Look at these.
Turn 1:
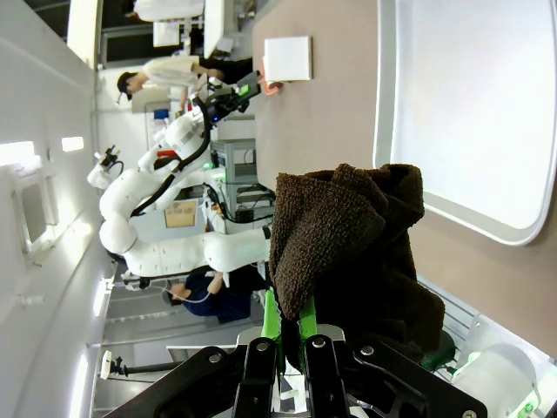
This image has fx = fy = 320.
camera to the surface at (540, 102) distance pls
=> 0.8 feet.
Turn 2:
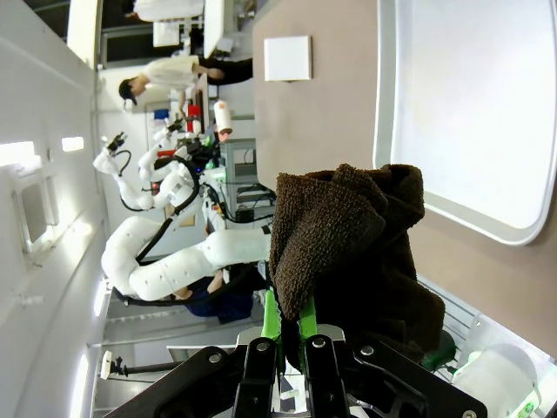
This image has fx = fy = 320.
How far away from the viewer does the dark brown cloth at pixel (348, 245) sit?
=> 0.4 feet.
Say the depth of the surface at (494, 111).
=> 1.0 feet.
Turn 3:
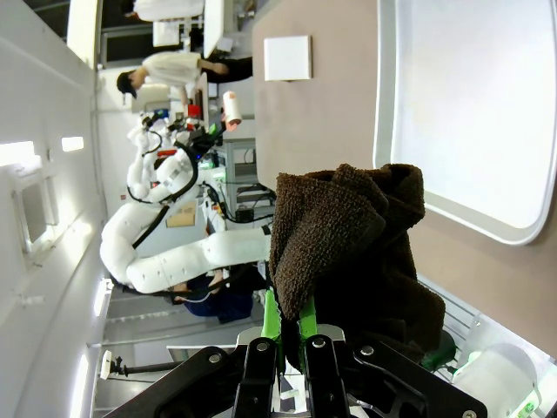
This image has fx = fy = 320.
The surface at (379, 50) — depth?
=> 1.4 feet.
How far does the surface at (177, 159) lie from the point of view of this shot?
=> 3.7 feet.
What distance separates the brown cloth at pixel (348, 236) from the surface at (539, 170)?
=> 0.9 feet.
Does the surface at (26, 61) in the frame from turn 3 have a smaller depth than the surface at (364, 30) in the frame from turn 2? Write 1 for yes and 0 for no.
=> 0
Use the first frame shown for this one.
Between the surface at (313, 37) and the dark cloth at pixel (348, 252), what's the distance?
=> 2.3 feet.
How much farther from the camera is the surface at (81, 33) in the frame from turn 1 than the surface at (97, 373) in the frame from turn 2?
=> 4.1 feet.
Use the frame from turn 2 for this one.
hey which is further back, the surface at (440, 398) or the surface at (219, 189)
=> The surface at (219, 189).
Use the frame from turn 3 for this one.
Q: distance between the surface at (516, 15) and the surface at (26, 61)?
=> 11.9 feet.
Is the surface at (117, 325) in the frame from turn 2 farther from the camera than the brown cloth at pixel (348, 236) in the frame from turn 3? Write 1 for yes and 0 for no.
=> 1
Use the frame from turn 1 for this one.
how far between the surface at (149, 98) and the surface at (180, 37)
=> 5.3 feet.
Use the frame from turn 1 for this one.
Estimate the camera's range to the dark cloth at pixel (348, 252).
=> 0.4 feet.
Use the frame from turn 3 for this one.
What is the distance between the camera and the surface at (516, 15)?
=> 0.7 feet.
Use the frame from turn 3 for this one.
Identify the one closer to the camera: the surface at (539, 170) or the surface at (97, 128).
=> The surface at (539, 170).
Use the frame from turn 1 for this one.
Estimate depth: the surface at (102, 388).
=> 9.6 feet.
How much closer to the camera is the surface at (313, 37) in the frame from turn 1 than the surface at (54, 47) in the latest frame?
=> 7.3 feet.
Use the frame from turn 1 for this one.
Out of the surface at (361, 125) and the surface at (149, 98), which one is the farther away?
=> The surface at (149, 98).
